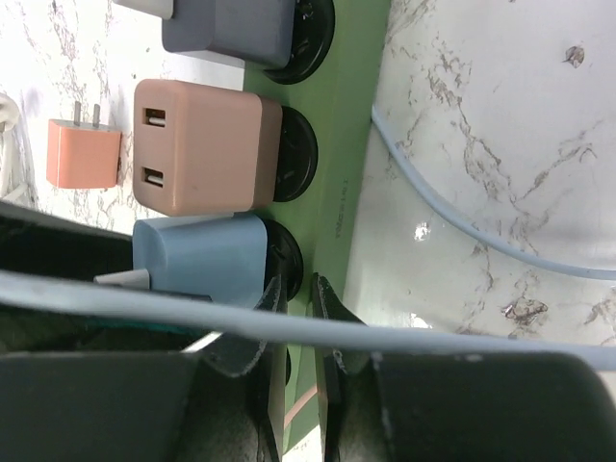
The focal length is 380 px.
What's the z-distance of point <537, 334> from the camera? Approx. 12.9 centimetres.
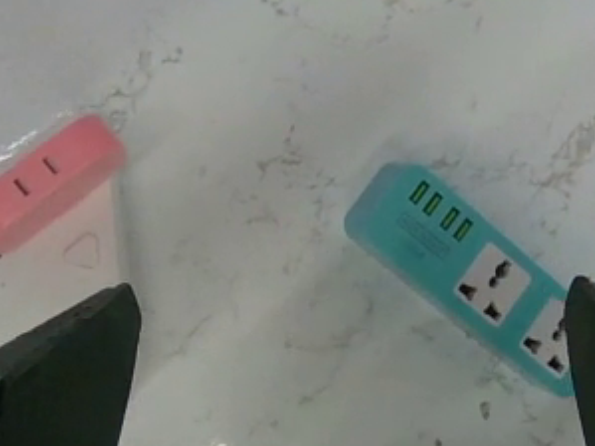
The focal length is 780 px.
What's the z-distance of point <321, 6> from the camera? Approx. 41.0 centimetres.
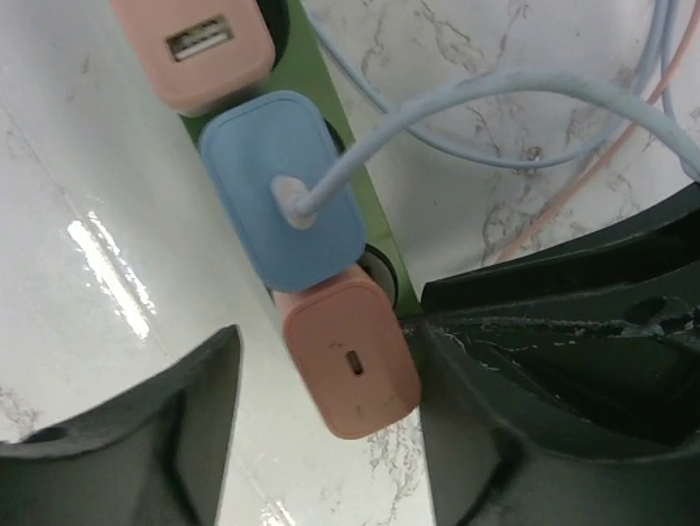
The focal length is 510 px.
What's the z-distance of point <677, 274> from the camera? Approx. 11.7 centimetres.
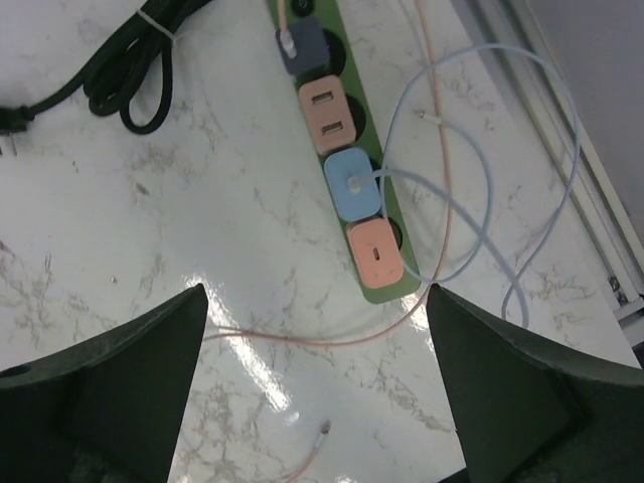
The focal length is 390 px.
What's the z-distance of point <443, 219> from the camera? Approx. 32.0 centimetres.
